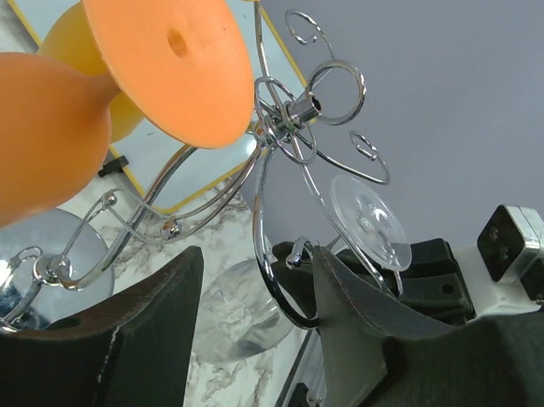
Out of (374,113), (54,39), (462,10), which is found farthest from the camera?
(374,113)

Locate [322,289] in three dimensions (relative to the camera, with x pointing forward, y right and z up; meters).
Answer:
(0.118, 0.016, -0.028)

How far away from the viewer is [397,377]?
0.169 ft

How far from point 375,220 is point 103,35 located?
0.18 metres

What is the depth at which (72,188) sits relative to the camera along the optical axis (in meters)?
0.18

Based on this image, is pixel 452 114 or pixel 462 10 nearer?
pixel 462 10

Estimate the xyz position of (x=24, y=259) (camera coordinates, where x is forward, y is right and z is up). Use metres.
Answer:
(0.353, -0.240, -0.055)

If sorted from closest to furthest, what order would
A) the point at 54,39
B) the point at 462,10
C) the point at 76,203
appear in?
the point at 54,39 < the point at 76,203 < the point at 462,10

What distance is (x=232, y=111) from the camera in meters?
0.14

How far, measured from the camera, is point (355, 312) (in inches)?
3.21

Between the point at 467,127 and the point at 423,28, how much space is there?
0.548 feet

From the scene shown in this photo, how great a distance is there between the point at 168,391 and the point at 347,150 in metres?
0.61

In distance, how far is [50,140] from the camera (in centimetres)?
15.4

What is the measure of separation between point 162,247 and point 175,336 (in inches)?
17.21

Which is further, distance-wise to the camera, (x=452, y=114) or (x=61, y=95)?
(x=452, y=114)

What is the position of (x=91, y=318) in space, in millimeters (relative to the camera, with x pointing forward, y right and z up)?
(77, -39, -25)

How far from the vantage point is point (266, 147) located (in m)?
0.21

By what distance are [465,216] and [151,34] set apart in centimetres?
63.8

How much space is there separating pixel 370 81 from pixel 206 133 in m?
0.55

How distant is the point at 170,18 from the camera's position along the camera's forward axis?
0.12 m

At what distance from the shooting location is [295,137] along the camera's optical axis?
0.22m

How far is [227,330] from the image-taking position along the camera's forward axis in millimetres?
274

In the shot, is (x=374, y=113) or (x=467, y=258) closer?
(x=467, y=258)
